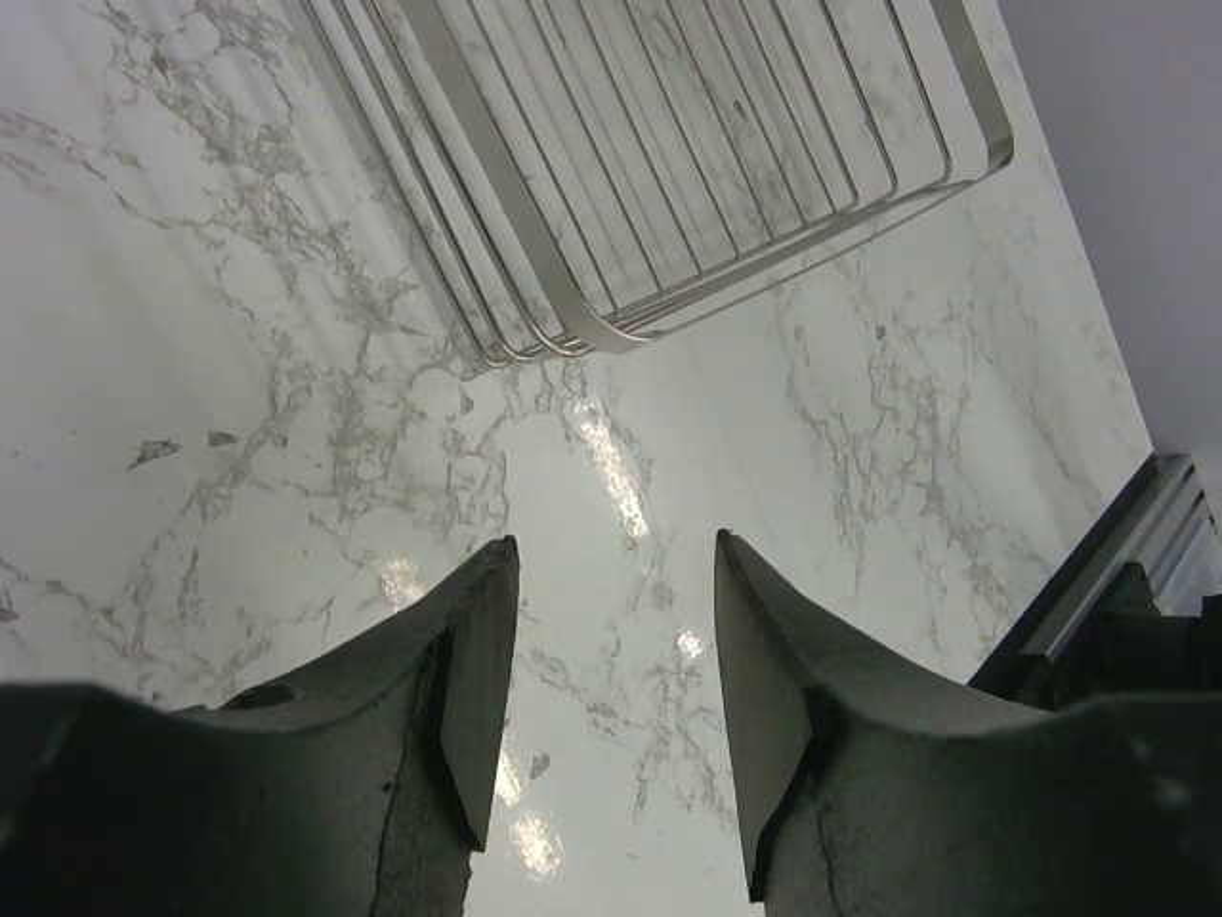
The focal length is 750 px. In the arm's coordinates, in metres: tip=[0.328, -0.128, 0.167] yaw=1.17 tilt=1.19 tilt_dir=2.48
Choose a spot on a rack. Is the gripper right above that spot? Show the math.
Rack: pixel (613, 170)
Going straight down, the gripper lands at: (392, 597)
Offset right in the image ≈ 0.095 m
Offset up in the image ≈ 0.212 m
Image right, in the arm's axes = (cos(yaw), sin(yaw)) = (cos(1.17), sin(1.17)) = (0.390, 0.921)
Image up, in the arm's axes = (-sin(yaw), cos(yaw)) = (-0.921, 0.390)
Move = offset right × image right + offset up × image up = 0.095 × (0.390, 0.921) + 0.212 × (-0.921, 0.390) = (-0.158, 0.170) m
Target = tip + move = (0.328, -0.128) + (-0.158, 0.170) = (0.170, 0.042) m
Distance to move = √((-0.158)² + 0.170²) = 0.232 m
Lined up (within 0.02 m)? 0.232 ≥ 0.02, so no
